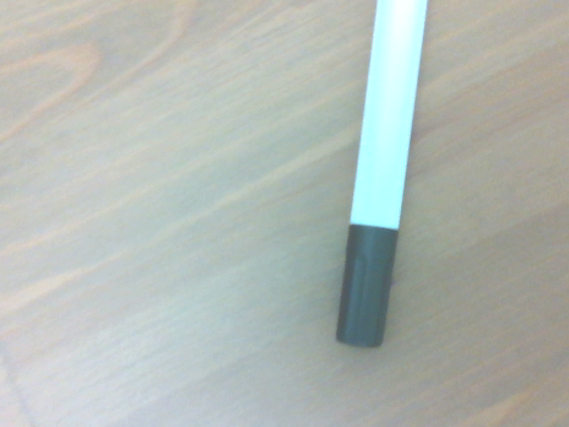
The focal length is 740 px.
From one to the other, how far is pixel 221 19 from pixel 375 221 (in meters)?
0.082

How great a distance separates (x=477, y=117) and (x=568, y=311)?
0.212ft

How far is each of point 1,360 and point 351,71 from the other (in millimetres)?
139

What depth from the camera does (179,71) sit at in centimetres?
23.4

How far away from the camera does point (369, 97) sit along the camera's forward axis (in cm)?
21.8

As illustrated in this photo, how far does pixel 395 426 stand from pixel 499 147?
0.090 meters

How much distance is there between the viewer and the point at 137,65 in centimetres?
23.5

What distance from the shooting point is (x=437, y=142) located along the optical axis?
8.99 inches

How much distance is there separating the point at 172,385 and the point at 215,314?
0.025 meters

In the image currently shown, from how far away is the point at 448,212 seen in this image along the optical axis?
0.743ft

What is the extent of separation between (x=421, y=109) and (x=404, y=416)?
9.3 cm

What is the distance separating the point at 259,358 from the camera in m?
0.226

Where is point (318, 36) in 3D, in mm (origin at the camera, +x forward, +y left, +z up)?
(233, -11, 55)

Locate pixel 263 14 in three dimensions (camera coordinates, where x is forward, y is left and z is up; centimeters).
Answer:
(23.5, 0.7, 6.2)

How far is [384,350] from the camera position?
0.735 feet

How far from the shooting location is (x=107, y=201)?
0.232m

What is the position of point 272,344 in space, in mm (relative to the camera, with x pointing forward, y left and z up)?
(226, 4, -40)

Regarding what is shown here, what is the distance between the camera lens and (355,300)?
21.1cm
